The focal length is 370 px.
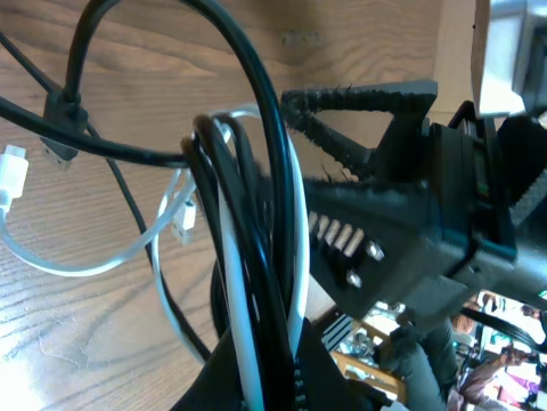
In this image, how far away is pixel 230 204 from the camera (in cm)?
7.5

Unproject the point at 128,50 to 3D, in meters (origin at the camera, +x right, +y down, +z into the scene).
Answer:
(-0.112, -0.119, 0.283)

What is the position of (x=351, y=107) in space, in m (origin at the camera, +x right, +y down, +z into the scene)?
(0.041, -0.051, 0.195)

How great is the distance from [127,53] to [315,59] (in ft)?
0.857

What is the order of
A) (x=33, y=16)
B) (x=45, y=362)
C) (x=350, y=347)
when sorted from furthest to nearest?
(x=350, y=347) > (x=45, y=362) > (x=33, y=16)

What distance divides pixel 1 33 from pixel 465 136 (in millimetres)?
266

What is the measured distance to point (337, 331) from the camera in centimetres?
64.7

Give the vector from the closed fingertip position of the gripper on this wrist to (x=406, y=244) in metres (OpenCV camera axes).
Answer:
(0.045, -0.021, 0.026)

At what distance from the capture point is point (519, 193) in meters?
0.136

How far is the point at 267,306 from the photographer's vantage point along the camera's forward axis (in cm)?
7.2

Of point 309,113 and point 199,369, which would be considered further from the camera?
point 199,369

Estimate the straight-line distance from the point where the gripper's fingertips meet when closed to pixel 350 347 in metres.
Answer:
2.142

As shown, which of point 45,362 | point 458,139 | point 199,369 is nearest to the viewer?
point 458,139

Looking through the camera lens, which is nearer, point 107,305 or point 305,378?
point 305,378

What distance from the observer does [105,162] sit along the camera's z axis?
0.287m

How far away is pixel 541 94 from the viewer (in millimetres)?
111

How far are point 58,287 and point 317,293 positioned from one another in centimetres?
40.7

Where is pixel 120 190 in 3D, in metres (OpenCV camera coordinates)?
(-0.125, -0.013, 0.302)

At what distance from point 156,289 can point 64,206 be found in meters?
0.116

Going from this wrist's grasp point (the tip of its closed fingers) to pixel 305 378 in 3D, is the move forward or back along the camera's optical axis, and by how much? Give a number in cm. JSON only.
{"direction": "back", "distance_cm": 3.1}

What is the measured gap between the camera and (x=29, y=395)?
0.277 m

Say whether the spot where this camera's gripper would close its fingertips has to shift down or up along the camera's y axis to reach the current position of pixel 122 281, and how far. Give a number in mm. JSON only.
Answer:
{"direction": "down", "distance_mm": 32}

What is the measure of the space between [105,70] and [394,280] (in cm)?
25.4

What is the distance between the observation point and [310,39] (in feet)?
1.498

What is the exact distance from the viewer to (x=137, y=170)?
31.0cm

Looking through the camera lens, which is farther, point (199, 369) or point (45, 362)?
point (199, 369)

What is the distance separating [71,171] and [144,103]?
0.262 ft
